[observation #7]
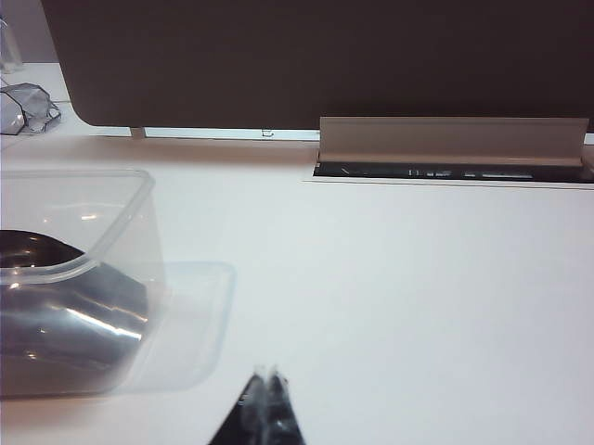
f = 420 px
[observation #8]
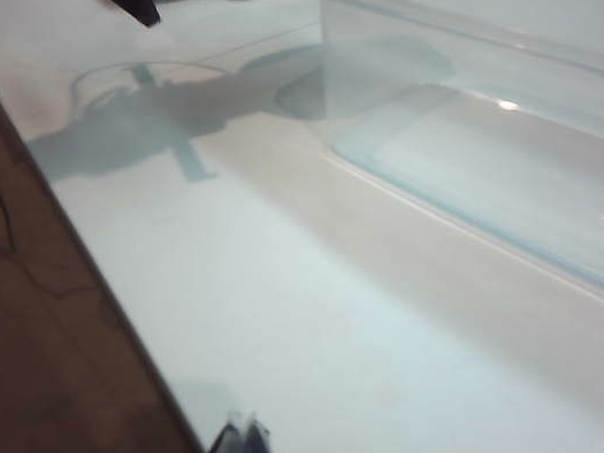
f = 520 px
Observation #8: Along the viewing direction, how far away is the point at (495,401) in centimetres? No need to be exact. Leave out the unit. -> 21
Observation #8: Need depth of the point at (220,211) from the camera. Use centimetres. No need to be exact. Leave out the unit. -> 31
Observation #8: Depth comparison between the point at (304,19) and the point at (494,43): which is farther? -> point at (304,19)
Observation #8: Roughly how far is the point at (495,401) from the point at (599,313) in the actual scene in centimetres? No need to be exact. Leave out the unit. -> 7
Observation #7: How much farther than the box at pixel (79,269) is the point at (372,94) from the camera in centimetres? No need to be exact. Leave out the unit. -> 38
